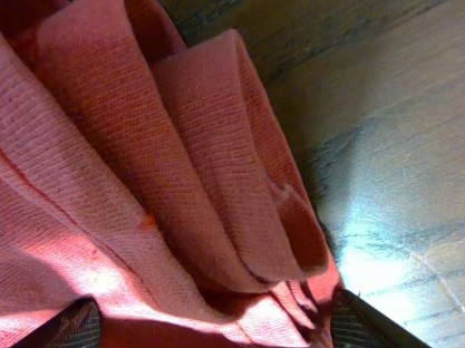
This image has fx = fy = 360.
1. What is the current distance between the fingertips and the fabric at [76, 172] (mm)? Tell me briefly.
Distance is 55 millimeters.
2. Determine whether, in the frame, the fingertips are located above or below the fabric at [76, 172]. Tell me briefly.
The fingertips appear below the fabric at [76, 172] in the frame.
